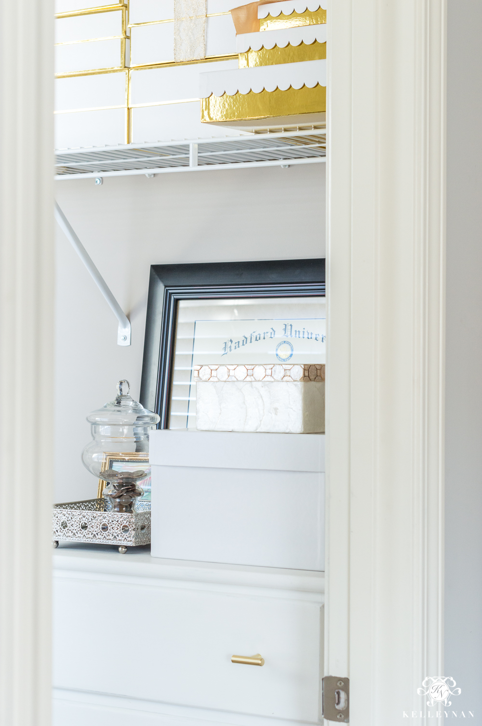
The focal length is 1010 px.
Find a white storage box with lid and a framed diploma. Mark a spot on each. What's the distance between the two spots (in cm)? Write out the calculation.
White storage box with lid: pixel (239, 498), depth ≈ 155.2 cm
Framed diploma: pixel (228, 328), depth ≈ 190.8 cm
Offset across the image ≈ 27.3 cm
Depth offset = 190.8 − 155.2 = 35.6 cm
Distance = √(offset across the image² + depth offset²) = √(27.3² + 35.6²) = 44.9 cm
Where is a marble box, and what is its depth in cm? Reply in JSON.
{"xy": [260, 398], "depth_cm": 159.2}
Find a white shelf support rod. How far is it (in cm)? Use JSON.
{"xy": [96, 276], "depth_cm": 195.5}
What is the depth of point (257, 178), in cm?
195.7
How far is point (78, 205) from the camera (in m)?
2.10
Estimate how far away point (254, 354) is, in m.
1.88
